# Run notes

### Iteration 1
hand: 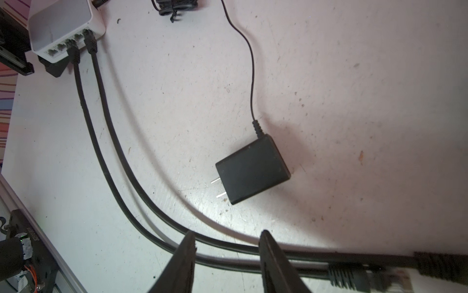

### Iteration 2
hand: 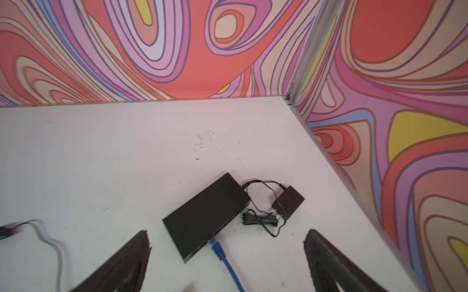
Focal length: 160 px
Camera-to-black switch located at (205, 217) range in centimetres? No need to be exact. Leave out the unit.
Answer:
27
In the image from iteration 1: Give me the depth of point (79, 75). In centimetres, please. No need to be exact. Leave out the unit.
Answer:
27
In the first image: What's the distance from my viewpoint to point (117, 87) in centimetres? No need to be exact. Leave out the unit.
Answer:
23
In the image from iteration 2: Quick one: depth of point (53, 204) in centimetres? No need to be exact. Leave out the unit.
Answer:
28
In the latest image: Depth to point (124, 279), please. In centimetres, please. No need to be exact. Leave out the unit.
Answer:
7
